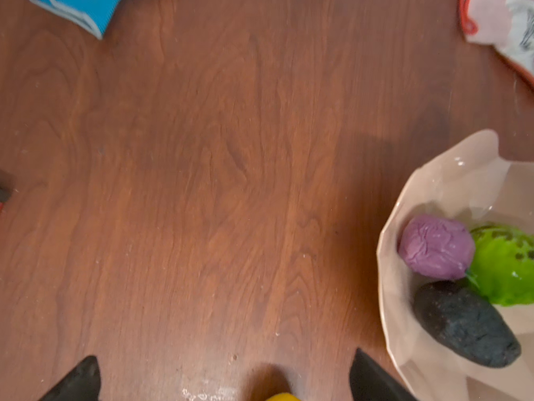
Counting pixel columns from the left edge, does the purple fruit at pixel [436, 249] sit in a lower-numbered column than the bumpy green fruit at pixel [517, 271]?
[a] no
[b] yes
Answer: [b]
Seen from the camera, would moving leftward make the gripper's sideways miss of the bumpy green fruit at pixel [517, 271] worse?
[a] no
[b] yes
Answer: [b]
